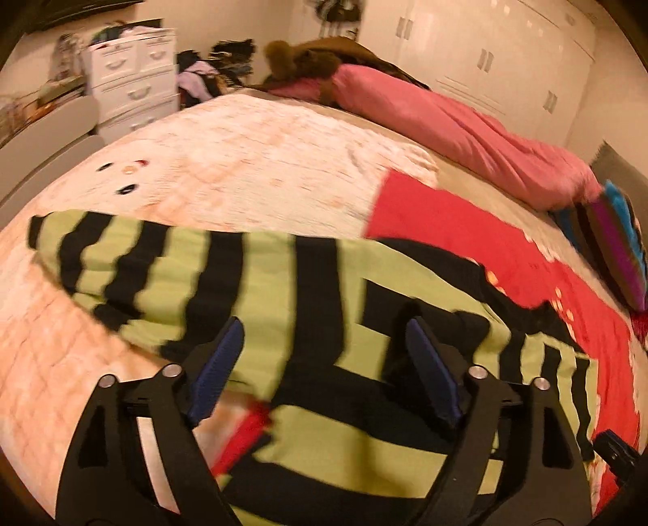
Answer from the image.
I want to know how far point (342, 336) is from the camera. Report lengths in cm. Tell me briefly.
Maybe 18.2 cm.
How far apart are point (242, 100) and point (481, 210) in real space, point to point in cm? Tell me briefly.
It comes to 72.5 cm.
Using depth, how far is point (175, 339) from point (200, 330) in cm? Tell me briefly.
Roughly 2.1 cm.
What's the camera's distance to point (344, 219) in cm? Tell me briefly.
Roughly 30.0 cm from the viewpoint.
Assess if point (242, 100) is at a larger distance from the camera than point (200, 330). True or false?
True
